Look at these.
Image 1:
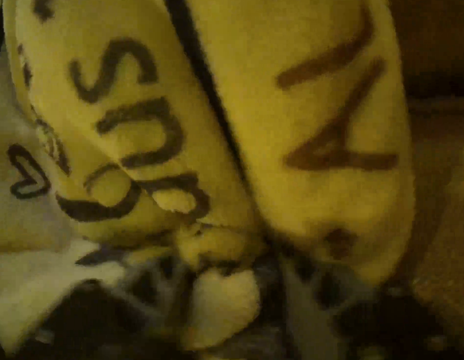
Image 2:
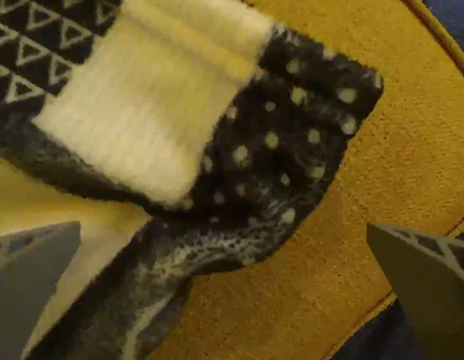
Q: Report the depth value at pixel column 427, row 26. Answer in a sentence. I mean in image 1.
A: The camera is 2.3 inches from pixel column 427, row 26.
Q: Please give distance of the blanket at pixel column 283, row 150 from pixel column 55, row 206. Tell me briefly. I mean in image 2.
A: roughly 2.7 inches
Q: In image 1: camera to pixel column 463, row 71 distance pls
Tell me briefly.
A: 2.4 inches, roughly.
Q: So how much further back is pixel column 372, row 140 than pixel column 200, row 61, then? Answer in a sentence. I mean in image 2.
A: Pixel column 372, row 140 is 2.7 inches farther back.
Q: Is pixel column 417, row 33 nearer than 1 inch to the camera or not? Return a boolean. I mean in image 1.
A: False
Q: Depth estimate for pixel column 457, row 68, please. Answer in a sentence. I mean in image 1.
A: I'd say 2.4 inches.
